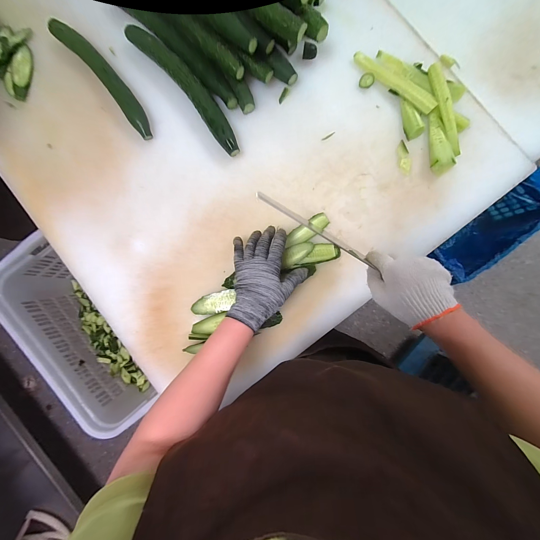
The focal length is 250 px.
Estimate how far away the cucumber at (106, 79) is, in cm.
46.4
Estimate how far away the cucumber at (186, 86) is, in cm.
46.4
